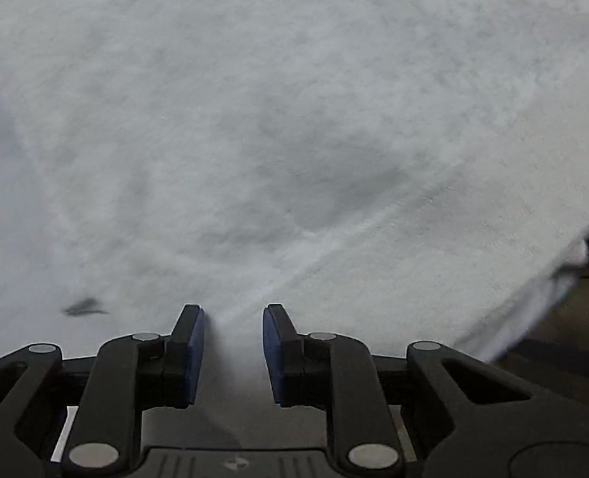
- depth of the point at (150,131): 7 inches.
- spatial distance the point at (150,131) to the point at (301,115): 2 inches.
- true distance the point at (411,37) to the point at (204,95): 4 inches.
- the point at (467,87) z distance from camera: 7 inches.
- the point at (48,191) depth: 7 inches.
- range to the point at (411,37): 7 inches.
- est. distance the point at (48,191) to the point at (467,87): 7 inches.
